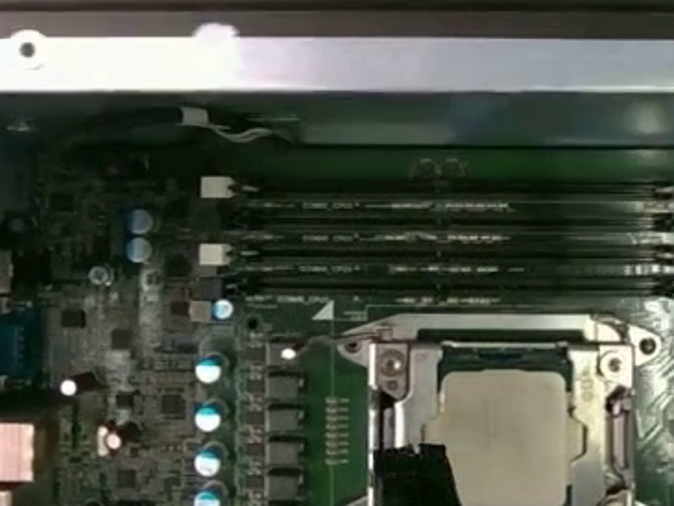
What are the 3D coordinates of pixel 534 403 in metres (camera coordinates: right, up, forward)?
(0.061, -0.046, 0.227)

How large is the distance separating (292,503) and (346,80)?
182mm

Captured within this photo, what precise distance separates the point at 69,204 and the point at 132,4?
0.167 metres

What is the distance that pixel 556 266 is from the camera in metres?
0.231

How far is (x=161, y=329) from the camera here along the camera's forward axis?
24.2 cm

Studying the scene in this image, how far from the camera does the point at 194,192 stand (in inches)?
9.40

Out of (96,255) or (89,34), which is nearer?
(89,34)

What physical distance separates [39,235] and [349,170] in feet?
0.339

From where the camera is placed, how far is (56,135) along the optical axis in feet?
0.619

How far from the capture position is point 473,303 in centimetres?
23.4

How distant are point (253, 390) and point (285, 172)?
7.0 cm

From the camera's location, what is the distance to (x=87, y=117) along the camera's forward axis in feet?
0.582

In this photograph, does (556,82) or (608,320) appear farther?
(608,320)

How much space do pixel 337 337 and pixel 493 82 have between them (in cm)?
16.0

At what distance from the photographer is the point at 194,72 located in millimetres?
88

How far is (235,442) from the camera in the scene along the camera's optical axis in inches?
9.49

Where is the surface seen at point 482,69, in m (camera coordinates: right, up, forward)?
(0.017, 0.022, 0.085)

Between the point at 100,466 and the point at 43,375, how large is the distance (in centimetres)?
3.5

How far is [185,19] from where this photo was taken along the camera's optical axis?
0.287 ft

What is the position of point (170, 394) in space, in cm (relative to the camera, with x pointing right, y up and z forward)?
(-5.3, -4.5, 24.2)

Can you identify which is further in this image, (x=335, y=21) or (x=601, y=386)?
(x=601, y=386)
